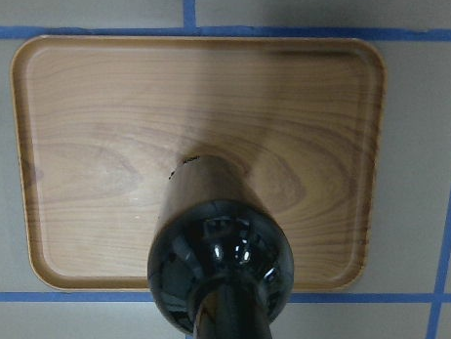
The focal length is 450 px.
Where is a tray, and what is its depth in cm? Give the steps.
Pixel: (114, 108)
Edges: (20, 162), (374, 164)
Apparent size = √((374 − 20)² + (164 − 162)²) = 354 px
Actual size ≈ 31.2 cm
Distance from the camera = focal length × actual size ÷ apparent size = 450 × 31.2 ÷ 354 = 39.7 cm
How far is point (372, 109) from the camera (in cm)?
38.7
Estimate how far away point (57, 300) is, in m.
0.44
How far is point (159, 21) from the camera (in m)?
0.37
